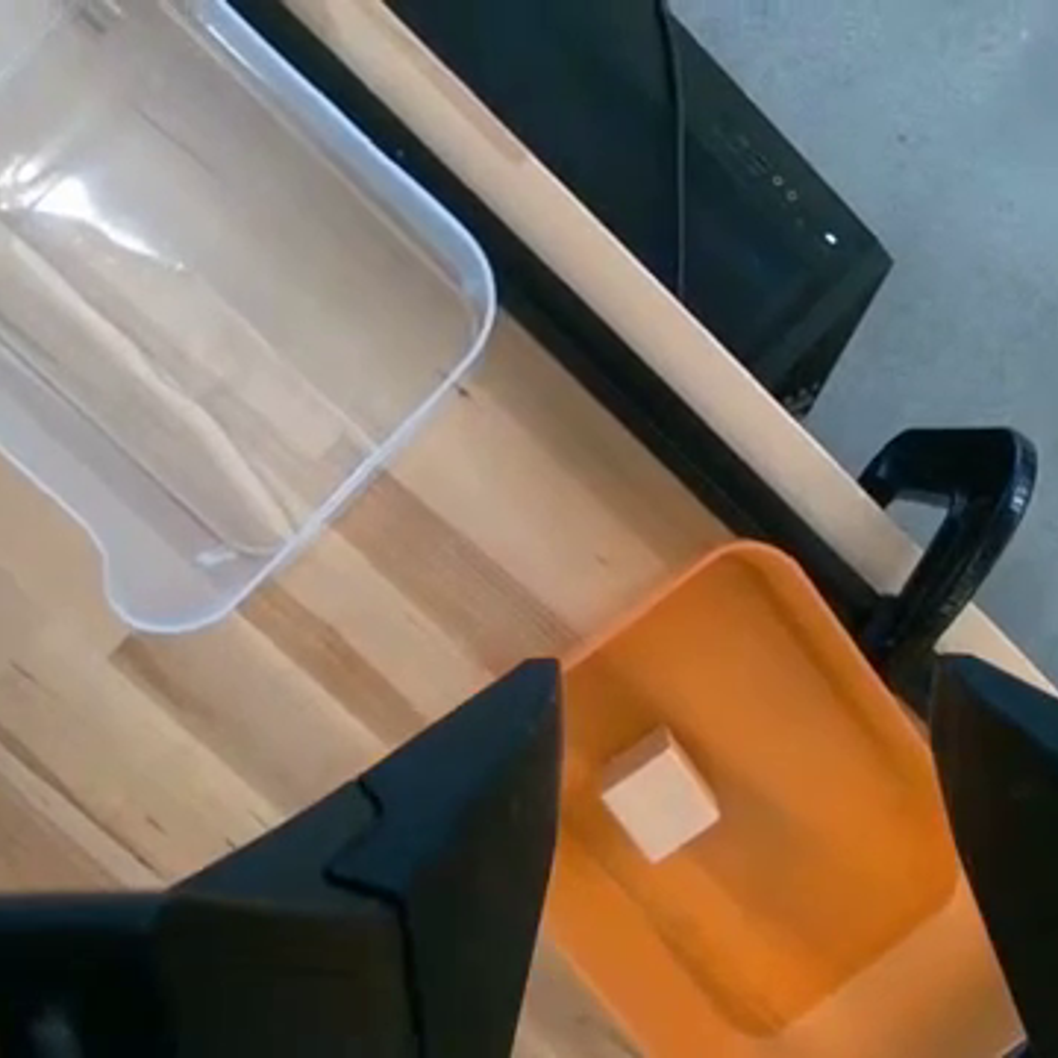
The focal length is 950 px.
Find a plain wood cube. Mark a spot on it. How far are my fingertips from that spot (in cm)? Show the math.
Where the fingertips would meet: at (756, 693), depth ≈ 10.9 cm
Plain wood cube: at (656, 794), depth ≈ 33.7 cm
Ahead = object depth - fingertip depth = 33.7 - 10.9 = 22.8 cm
Right of the fingertips ≈ -1.3 cm
Down from the fingertips ≈ 7.5 cm
Straight-line distance = √(ahead² + right² + down²) = √(22.8² + (-1.3)² + 7.5²) = 24.0 cm
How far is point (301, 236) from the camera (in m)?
0.328
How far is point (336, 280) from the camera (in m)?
0.330
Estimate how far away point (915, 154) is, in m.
1.194
